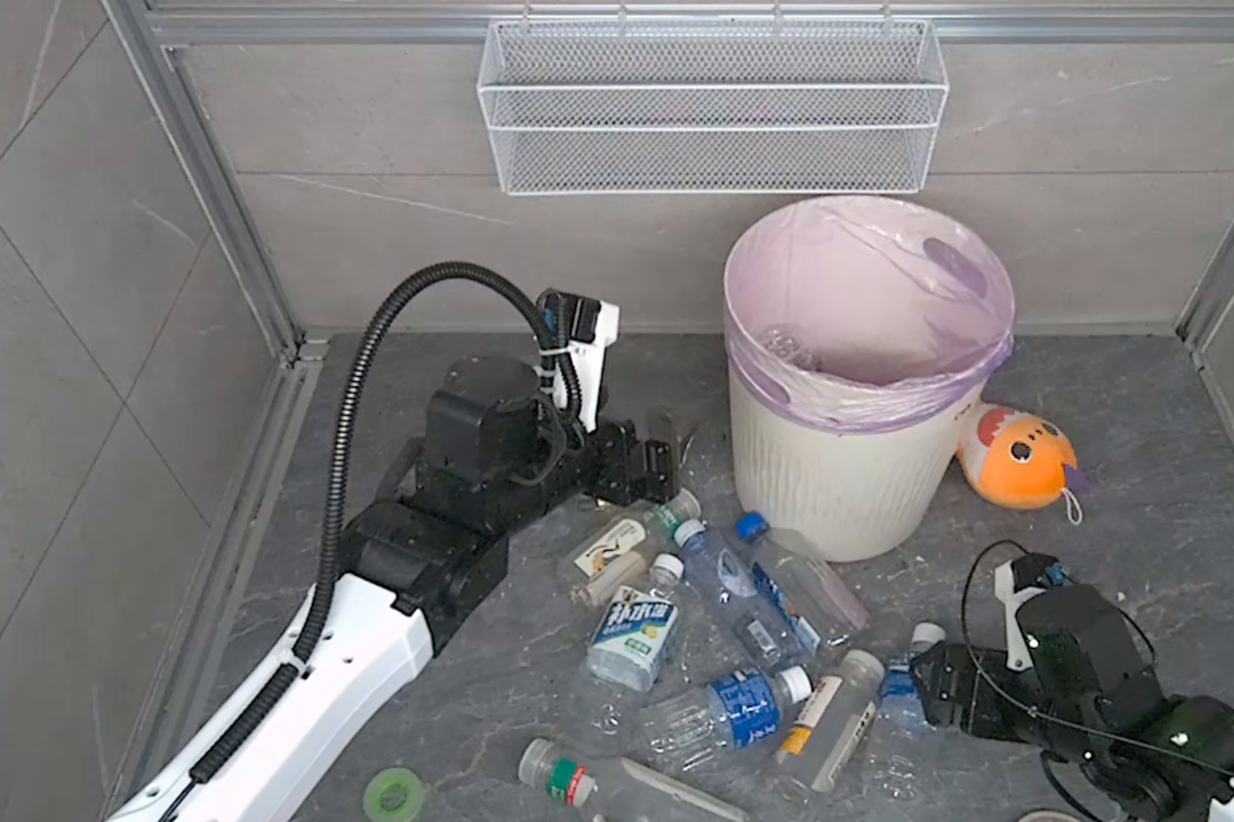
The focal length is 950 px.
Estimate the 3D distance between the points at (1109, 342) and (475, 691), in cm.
88.9
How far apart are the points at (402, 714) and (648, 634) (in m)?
0.25
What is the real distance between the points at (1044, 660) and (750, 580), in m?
0.37
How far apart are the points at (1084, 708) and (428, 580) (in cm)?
42.5
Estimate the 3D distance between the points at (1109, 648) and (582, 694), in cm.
47.3
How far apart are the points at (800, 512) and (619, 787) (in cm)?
30.8
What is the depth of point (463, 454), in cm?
55.0
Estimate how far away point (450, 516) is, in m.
0.57
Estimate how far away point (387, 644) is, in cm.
50.0
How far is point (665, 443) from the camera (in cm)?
65.8
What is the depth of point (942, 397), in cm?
79.4
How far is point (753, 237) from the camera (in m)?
0.91
